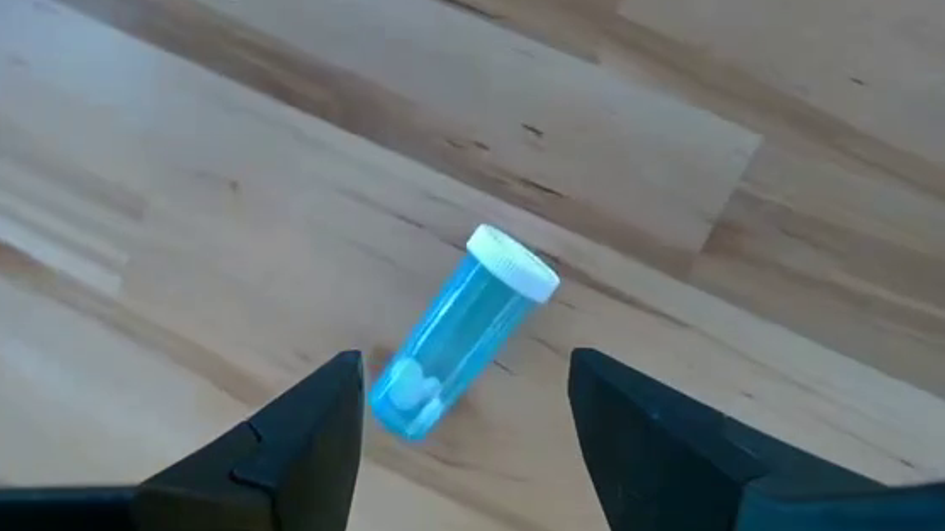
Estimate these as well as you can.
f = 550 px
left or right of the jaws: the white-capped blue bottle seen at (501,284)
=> right
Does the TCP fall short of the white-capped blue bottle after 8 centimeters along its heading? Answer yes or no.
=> no
